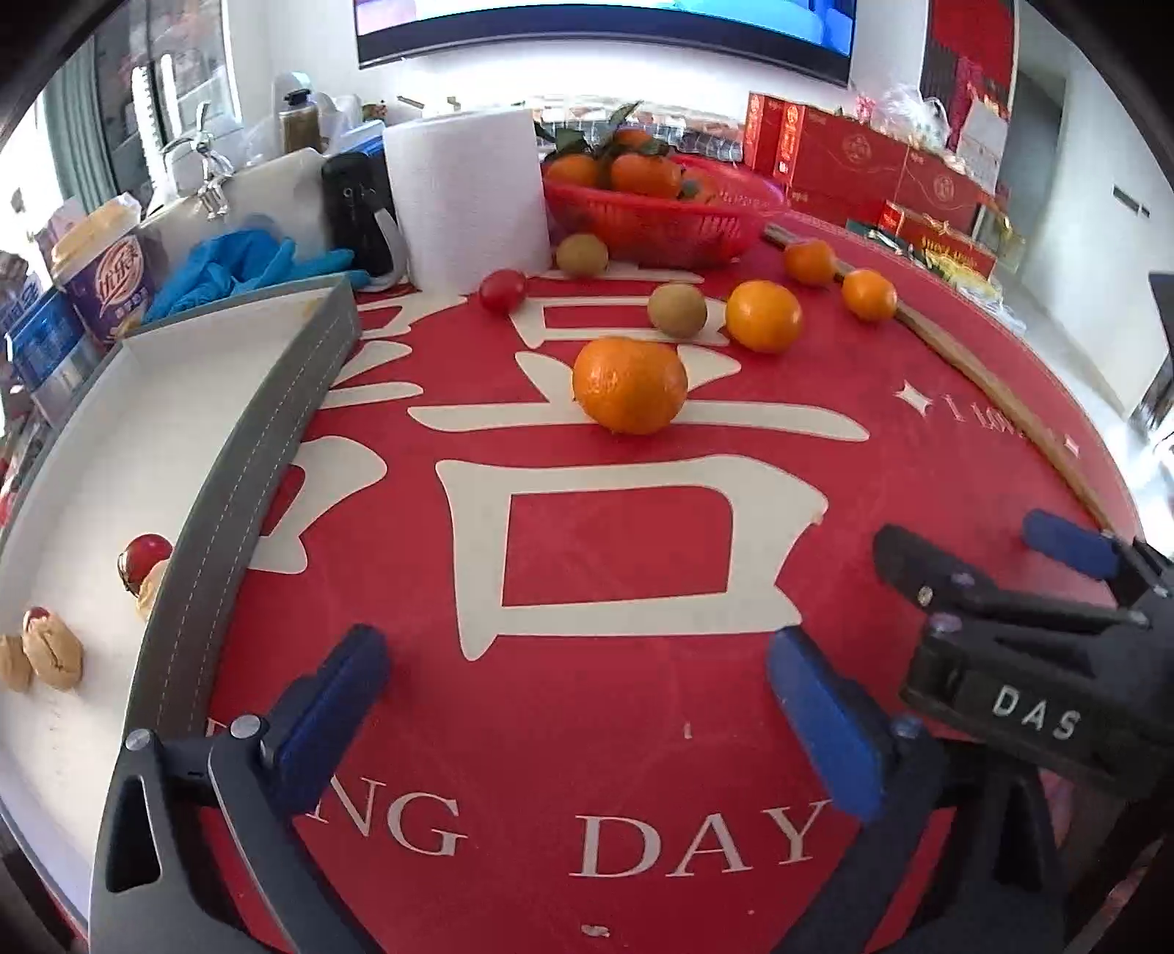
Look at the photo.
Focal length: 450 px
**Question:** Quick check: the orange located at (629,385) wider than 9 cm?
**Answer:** nope

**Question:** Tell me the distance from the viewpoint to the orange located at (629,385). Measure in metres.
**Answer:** Somewhere near 0.135 m.

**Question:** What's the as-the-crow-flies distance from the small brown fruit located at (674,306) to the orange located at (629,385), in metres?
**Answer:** About 0.072 m, straight-line.

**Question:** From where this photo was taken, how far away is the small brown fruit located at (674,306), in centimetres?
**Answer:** 18.0 cm, roughly.

